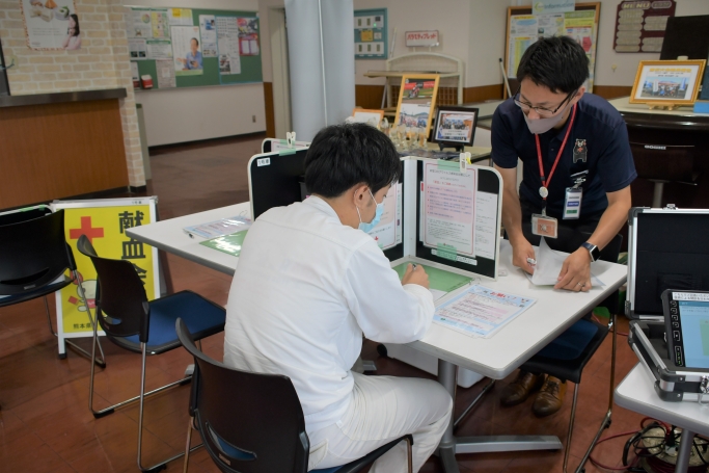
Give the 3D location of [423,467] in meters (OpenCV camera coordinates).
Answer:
(0.25, 0.85, 2.07)

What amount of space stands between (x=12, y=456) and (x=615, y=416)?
2.40 meters

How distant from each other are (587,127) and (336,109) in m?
1.89

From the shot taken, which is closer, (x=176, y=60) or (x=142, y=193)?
(x=142, y=193)

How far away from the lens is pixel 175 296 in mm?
2439

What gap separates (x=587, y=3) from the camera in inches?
249

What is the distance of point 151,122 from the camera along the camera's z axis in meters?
8.29

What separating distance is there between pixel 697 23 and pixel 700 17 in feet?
0.17

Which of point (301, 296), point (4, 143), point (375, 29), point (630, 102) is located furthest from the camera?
point (375, 29)

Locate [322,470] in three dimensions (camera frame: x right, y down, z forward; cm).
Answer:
(-8, 58, 140)

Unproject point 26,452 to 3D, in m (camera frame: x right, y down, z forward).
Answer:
(-1.28, 0.84, 2.19)

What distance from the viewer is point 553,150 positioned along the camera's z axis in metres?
2.03

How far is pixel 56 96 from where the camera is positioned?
204 inches

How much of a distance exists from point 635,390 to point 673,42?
4.79 m

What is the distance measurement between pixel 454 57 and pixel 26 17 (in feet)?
14.6

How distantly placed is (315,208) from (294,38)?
221cm

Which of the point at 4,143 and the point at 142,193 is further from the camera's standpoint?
the point at 142,193

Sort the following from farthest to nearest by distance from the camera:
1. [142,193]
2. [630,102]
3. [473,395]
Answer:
[142,193]
[630,102]
[473,395]

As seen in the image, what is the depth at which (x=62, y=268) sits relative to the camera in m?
2.67

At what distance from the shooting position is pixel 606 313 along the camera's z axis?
9.96ft

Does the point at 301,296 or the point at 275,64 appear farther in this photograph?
the point at 275,64

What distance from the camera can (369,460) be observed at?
4.74 ft

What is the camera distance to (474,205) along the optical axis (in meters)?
1.87
